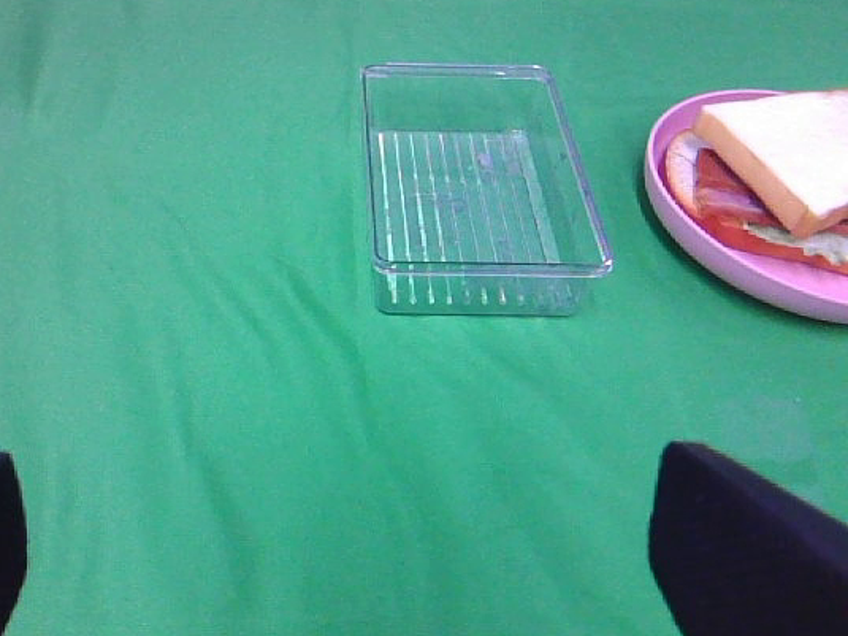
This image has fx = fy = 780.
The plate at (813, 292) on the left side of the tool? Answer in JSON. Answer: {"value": false}
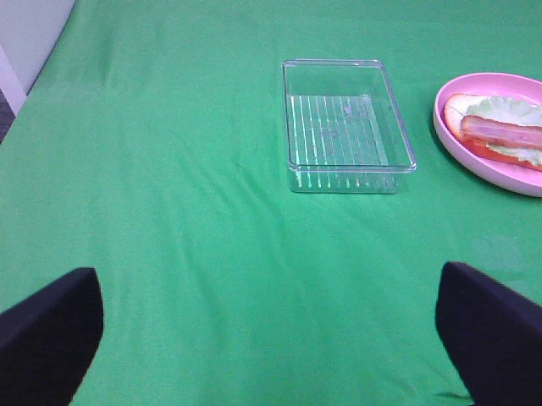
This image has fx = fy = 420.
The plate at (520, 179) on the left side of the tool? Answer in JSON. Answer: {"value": false}
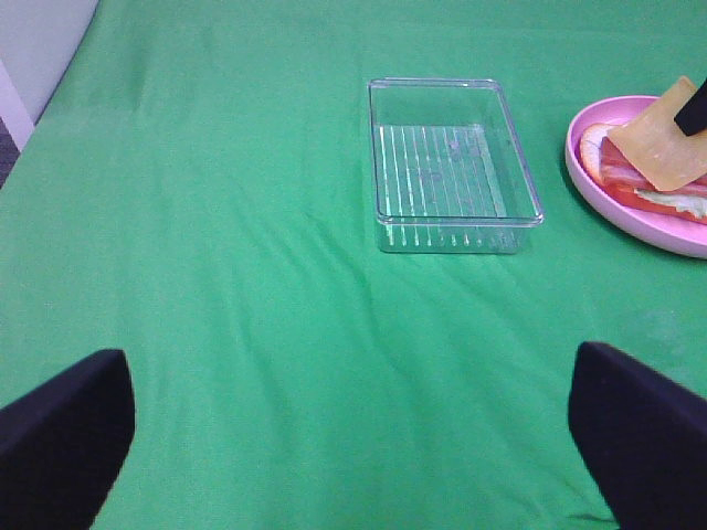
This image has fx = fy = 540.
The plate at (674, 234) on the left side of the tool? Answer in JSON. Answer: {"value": false}
